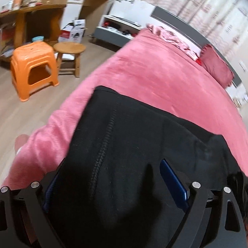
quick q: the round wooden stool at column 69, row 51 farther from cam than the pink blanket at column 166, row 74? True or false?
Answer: True
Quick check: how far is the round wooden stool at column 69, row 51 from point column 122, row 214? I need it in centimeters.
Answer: 90.1
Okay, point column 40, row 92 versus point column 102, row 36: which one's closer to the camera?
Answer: point column 40, row 92
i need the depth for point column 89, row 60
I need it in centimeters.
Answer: 109.2
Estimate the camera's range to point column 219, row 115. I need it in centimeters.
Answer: 41.1
